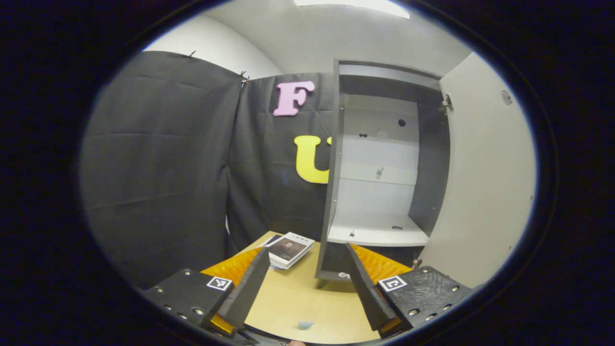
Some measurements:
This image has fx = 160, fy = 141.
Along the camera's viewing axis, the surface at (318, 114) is 904 millimetres out.
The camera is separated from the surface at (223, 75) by 958 millimetres.
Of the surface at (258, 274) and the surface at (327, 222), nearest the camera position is the surface at (258, 274).
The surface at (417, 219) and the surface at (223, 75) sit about 1803 millimetres from each other.
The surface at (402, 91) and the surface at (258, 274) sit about 758 millimetres from each other.
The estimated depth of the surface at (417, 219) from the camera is 504 millimetres.
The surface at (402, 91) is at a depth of 461 millimetres.
